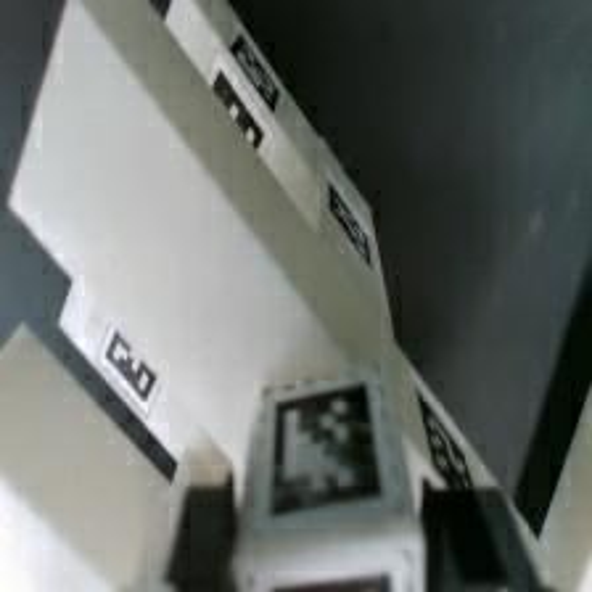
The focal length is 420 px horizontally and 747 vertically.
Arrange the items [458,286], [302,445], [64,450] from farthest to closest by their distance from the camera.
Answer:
[458,286], [64,450], [302,445]

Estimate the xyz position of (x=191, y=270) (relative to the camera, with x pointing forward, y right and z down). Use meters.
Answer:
(0.089, -0.023, -0.002)

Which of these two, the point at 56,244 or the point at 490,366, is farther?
the point at 490,366

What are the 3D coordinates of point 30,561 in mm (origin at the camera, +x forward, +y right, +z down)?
(120, -77, 44)

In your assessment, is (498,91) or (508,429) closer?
(498,91)

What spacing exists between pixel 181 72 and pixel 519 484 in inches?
8.13

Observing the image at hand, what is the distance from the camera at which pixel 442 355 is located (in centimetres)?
20.4

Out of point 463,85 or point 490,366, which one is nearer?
point 463,85

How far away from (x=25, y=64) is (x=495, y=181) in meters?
0.206

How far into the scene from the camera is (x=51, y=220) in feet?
0.289

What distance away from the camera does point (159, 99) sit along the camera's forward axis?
8.4 cm

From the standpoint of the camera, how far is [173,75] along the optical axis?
95 millimetres

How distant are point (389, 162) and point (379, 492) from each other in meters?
0.132

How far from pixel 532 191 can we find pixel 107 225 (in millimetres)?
172

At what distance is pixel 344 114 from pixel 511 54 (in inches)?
2.69

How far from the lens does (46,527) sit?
11.8 cm

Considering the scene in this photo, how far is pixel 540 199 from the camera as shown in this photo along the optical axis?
18.4 centimetres

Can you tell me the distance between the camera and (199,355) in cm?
9.4

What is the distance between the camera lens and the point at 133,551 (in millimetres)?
130

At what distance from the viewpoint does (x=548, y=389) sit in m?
0.206

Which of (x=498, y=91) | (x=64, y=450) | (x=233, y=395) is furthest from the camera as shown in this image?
(x=498, y=91)

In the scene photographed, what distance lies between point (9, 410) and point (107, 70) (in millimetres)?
76

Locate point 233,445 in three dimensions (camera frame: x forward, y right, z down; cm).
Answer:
(9.9, -1.6, 2.0)
